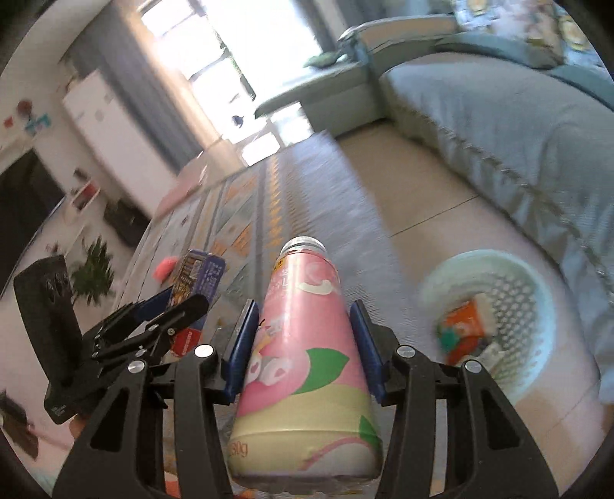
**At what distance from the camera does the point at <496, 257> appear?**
12.4 inches

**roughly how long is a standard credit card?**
A standard credit card is about 8.6 cm long.

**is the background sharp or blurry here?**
Blurry, softly out of focus

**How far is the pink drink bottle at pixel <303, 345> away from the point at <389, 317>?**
6.4 inches

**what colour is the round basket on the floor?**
pale mint green

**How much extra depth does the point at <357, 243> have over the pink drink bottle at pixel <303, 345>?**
8.3 inches

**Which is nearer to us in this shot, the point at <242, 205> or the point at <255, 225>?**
the point at <255, 225>

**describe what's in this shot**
A black gripper holds a container with a cartoon label in a bedroom, with a bed, a patterned rug and a basket on the tiled floor.

